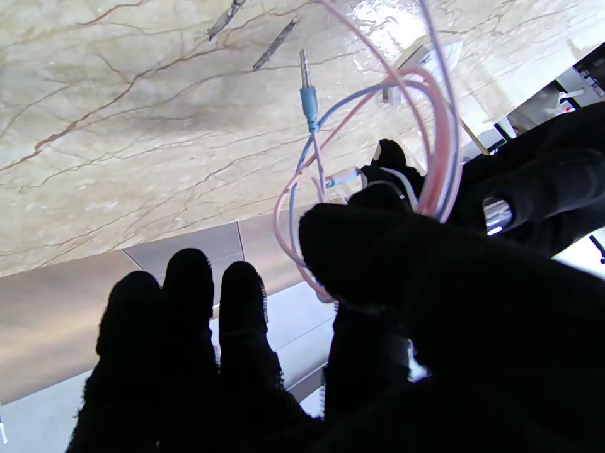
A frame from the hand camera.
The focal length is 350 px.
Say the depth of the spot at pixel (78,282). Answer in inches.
about 16.4 in
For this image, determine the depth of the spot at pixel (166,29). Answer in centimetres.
about 20.5 cm
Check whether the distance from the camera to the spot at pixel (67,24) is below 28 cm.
yes
